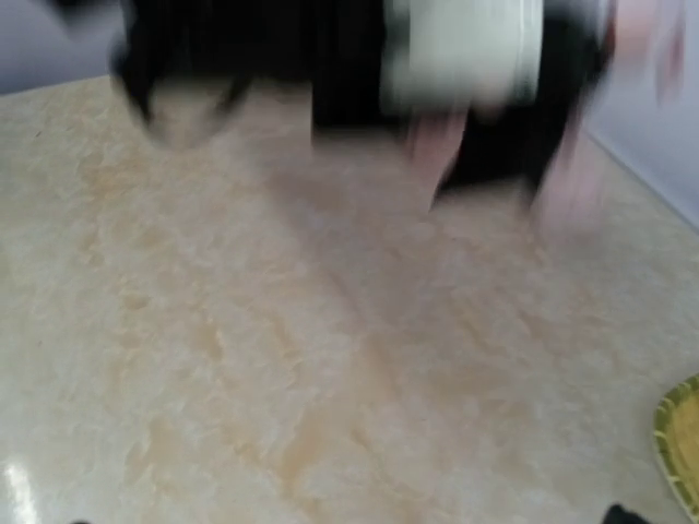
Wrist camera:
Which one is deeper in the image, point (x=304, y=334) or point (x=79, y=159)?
Point (x=79, y=159)
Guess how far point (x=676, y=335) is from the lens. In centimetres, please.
About 44.8 cm
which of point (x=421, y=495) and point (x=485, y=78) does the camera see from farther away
Point (x=421, y=495)
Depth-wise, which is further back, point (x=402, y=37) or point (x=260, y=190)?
Point (x=260, y=190)
